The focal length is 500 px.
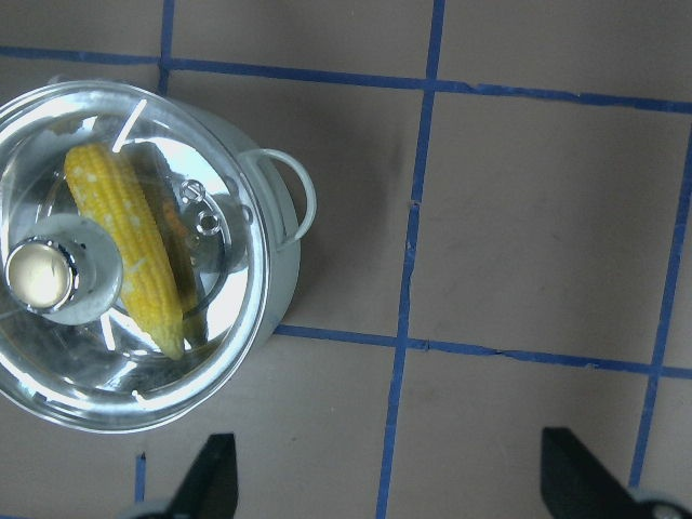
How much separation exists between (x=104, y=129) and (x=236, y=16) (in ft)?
0.537

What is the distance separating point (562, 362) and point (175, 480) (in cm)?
39.9

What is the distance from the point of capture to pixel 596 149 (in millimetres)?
446

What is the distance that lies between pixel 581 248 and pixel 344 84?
0.260 meters

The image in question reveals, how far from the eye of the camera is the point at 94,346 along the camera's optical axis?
412 millimetres

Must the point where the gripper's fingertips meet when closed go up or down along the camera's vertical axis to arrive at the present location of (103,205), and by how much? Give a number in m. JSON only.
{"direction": "up", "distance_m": 0.098}

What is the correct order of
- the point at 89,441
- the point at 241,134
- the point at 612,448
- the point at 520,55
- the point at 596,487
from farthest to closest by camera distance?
the point at 89,441
the point at 612,448
the point at 520,55
the point at 241,134
the point at 596,487

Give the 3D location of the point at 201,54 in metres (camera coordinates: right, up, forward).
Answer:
(-0.133, 0.186, 0.456)

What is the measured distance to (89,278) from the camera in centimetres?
29.9

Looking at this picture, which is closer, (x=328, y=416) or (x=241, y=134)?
(x=241, y=134)

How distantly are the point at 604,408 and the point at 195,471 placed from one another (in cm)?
45.8

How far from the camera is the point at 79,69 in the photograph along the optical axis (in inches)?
18.28

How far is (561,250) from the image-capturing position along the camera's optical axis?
45.8 centimetres

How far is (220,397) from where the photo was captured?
0.496 metres

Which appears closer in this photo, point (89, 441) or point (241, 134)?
point (241, 134)

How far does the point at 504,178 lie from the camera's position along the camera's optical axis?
1.487 feet

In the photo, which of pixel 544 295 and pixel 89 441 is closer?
pixel 544 295

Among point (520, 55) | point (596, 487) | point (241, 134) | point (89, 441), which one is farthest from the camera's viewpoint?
point (89, 441)

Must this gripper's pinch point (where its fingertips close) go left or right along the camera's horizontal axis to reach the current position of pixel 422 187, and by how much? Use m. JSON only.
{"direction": "right", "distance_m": 0.056}

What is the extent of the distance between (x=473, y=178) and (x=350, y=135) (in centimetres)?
11.7

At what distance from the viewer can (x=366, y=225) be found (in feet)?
1.529

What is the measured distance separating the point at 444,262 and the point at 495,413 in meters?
0.154

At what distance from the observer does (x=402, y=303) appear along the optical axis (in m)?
0.473

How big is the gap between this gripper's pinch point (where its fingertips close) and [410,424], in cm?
34.6

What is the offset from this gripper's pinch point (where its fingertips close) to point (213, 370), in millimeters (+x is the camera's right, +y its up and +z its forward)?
(-108, -22, 199)

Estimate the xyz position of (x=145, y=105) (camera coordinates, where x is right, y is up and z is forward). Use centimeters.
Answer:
(-13.7, 10.4, 34.0)

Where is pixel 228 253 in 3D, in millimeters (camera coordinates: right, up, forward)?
(-102, 5, 430)
